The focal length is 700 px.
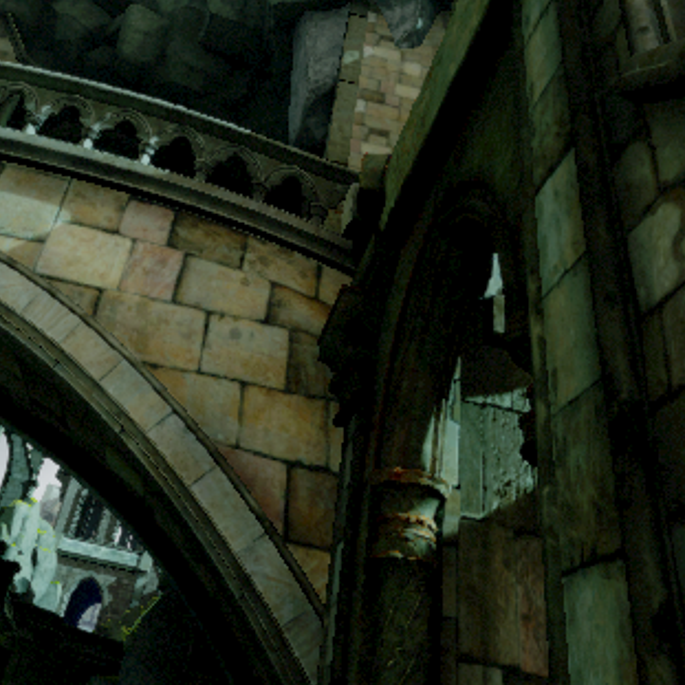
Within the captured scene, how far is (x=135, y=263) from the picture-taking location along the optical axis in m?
6.84

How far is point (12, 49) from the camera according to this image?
1983 cm

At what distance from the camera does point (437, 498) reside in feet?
16.4

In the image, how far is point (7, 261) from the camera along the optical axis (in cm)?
632

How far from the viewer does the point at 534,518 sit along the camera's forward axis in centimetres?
569

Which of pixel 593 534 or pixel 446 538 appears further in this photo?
pixel 446 538

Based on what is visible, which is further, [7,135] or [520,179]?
[7,135]

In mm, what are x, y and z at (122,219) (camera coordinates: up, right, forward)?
(1293, -2318, 7026)

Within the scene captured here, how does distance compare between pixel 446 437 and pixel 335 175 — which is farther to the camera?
pixel 335 175

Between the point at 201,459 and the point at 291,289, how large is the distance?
6.52 ft

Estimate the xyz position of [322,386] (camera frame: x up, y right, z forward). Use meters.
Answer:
(-0.37, -0.23, 6.74)

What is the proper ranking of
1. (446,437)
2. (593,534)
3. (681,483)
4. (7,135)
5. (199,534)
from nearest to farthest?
(681,483), (593,534), (446,437), (199,534), (7,135)

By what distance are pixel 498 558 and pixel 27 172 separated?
5.73 metres

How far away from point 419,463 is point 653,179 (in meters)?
3.01

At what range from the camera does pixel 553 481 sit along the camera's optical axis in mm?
2425

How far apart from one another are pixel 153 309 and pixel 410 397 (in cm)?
286

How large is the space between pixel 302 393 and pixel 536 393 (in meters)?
4.22

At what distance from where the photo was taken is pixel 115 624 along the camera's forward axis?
45.8 metres

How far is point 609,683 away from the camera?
1.99 metres

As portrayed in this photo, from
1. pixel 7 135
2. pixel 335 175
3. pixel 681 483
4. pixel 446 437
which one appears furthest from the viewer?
pixel 335 175

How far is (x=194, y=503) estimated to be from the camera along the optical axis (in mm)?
5933

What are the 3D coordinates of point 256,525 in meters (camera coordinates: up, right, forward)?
(-1.43, -0.73, 5.92)

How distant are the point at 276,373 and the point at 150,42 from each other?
17.9 metres
